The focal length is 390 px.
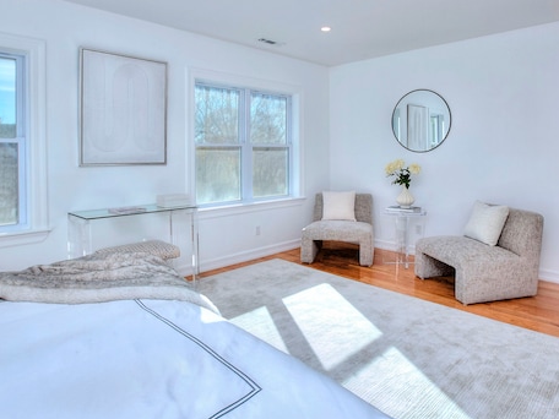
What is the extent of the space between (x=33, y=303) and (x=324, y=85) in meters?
4.77

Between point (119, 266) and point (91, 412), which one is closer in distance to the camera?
point (91, 412)

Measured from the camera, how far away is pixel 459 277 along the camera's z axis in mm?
3245

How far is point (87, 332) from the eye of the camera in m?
1.30

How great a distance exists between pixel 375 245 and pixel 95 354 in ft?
14.9

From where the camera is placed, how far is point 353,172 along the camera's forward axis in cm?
542

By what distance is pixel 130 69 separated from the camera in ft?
12.0

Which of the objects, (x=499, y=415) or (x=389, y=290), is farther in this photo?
(x=389, y=290)

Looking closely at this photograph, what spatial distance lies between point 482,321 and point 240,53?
12.1 ft

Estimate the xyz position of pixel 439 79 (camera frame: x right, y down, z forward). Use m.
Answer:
(1.89, -1.54, 4.41)

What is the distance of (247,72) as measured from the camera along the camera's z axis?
4.59m

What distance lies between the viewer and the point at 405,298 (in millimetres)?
3368

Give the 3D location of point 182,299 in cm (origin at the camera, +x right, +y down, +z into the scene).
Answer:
(-39, 36, 165)

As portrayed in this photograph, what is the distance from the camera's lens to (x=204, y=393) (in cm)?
95

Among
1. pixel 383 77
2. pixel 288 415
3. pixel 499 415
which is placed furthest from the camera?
pixel 383 77

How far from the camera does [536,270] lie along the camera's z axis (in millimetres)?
3271

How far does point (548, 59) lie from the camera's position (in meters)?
3.56

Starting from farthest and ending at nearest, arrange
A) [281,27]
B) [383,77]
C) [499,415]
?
[383,77] > [281,27] > [499,415]

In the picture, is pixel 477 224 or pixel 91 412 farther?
pixel 477 224

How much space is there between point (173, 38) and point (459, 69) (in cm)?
311

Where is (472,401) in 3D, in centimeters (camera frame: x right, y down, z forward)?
(97, 96, 193)

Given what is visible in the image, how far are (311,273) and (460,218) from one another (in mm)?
1852

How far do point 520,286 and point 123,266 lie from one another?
315 cm
